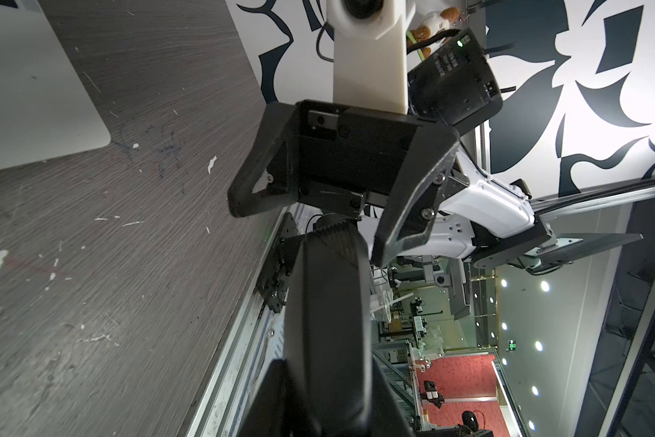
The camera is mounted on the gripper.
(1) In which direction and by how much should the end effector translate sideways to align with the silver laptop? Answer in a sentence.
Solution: The side-to-side move that centers the gripper on the silver laptop is 0.196 m to the left.
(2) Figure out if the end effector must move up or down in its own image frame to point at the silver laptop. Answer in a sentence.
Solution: In the wrist camera image, pointing straight at the silver laptop requires the gripper to move up.
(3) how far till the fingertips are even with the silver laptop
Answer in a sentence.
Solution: The silver laptop lies ahead of the gripper tips, along the gripper axis, by 0.120 m.
